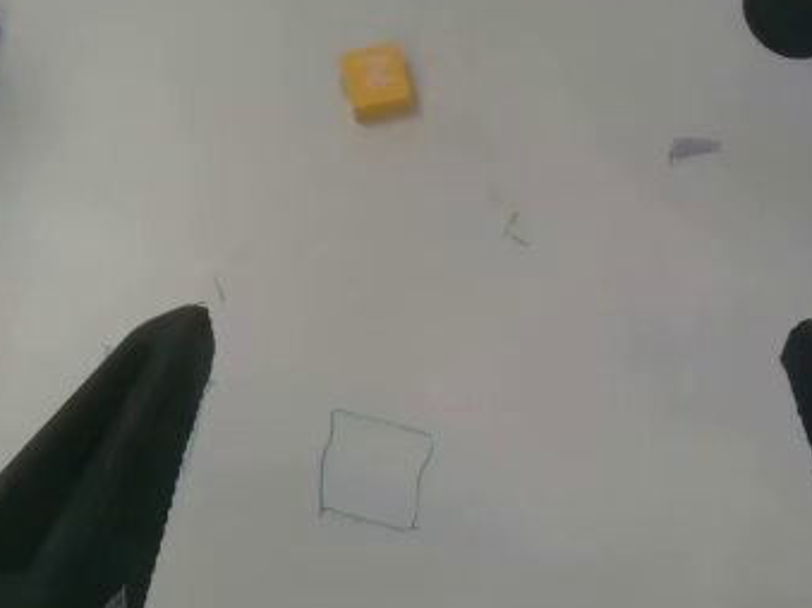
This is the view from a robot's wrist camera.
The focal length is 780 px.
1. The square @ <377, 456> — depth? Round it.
Around 37 centimeters
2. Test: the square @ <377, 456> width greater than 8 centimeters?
No
